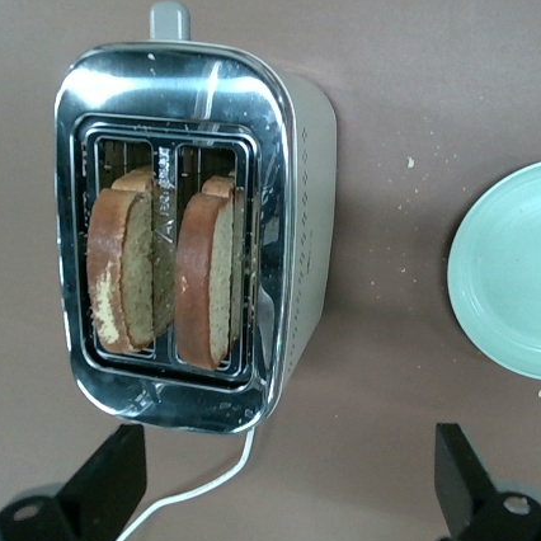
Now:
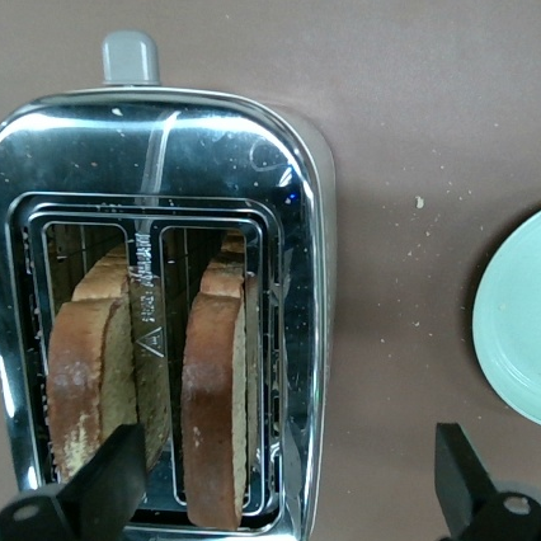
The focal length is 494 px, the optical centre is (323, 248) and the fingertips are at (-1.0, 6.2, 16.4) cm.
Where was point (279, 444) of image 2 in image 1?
[254, 321]
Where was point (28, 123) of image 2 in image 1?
[90, 63]
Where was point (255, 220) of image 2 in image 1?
[244, 142]
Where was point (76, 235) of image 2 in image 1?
[121, 154]
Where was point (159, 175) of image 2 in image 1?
[177, 104]
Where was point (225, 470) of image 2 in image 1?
[203, 312]
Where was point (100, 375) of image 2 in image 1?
[124, 237]
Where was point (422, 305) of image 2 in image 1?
[408, 254]
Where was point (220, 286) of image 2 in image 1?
[215, 189]
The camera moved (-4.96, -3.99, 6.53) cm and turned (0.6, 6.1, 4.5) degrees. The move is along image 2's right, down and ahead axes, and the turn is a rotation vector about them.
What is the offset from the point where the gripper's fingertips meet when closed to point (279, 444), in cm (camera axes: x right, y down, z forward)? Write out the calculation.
Match in image 1: (254, 321)
Lens distortion: small
Corrected for the turn = (254, 321) rotated by (-0.6, -6.1, -4.5) degrees = (206, 335)
Shift in y = 335 - 444 = -109 px
Pixels from centre = 335 - 248 = 87 px
Depth = (focal length · move down - pixels from centre · move ahead) / shift = (494 · (-3.99) - 87 · 6.53) / (-109) = (-1971.06 - 568.11) / (-109) = -2539.17 / (-109) = 23.3 cm
Right of the camera = (x - centre x) · depth / focal length = (279 - 323) · 23.3 / 494 = -2.1 cm
Down from the camera = (y - centre y) · depth / focal length = (444 - 248) · 23.3 / 494 = 9.2 cm
From the fingertips = (right, down, depth) - fingertips = (-2.1, 9.2, 23.3) - (-1.0, 6.2, 16.4) = (-1.1, 3.0, 6.9) cm
If I closed now, would that point be between the fingertips? no
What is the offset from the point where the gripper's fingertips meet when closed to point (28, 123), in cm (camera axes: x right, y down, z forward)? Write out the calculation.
Match in image 1: (90, 63)
Lens distortion: small
Corrected for the turn = (90, 63) rotated by (-0.6, -6.1, -4.5) degrees = (8, 80)
Shift in y = 80 - 123 = -43 px
Pixels from centre = 80 - 248 = -168 px
Depth = (focal length · move down - pixels from centre · move ahead) / shift = (494 · (-3.99) - (-168) · 6.53) / (-43) = (-1971.06 - (-1097.04)) / (-43) = -874.02 / (-43) = 20.3 cm
Right of the camera = (x - centre x) · depth / focal length = (28 - 323) · 20.3 / 494 = -12.1 cm
Down from the camera = (y - centre y) · depth / focal length = (123 - 248) · 20.3 / 494 = -5.1 cm
From the fingertips = (right, down, depth) - fingertips = (-12.1, -5.1, 20.3) - (-1.0, 6.2, 16.4) = (-11.1, -11.3, 3.9) cm
If I closed now, would that point be between the fingertips? no
